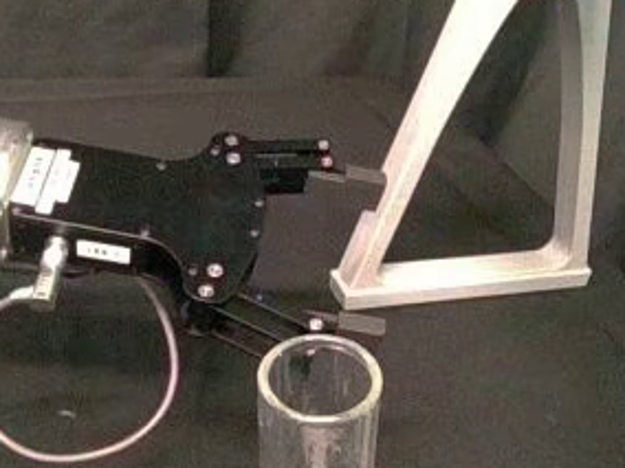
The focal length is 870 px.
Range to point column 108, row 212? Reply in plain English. The depth of point column 108, row 212 is 32.9 cm.
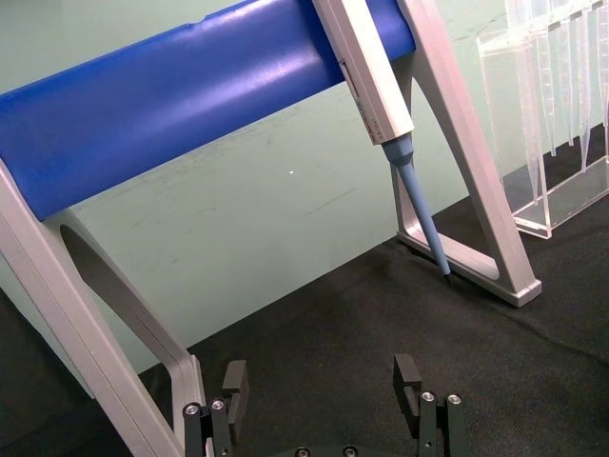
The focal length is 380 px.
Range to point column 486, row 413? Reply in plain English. The depth of point column 486, row 413 is 22.9 cm.
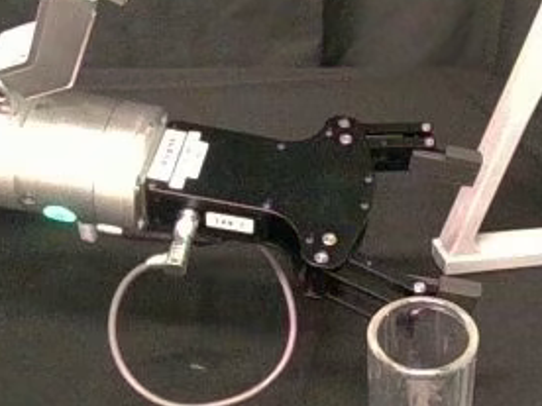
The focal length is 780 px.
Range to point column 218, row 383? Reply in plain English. The depth of point column 218, row 383 is 40.1 cm.
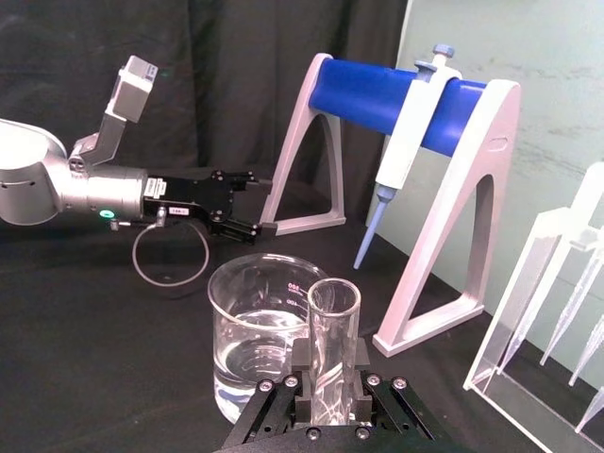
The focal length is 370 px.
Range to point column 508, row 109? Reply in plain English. The depth of point column 508, row 109 is 31.5 cm.
